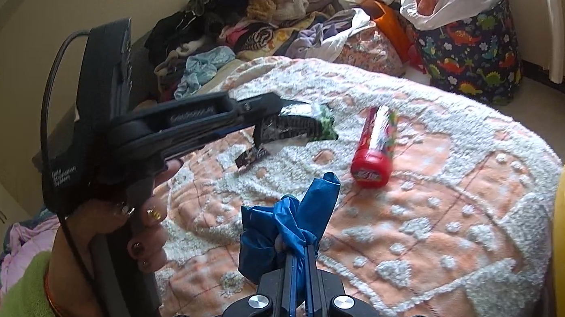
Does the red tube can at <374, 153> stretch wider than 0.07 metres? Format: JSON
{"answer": false}
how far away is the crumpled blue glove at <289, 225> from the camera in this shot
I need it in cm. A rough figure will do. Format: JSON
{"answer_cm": 12}
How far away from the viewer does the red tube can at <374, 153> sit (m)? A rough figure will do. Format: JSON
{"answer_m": 0.20}
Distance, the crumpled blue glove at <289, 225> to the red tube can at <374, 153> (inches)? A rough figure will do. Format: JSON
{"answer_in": 4}
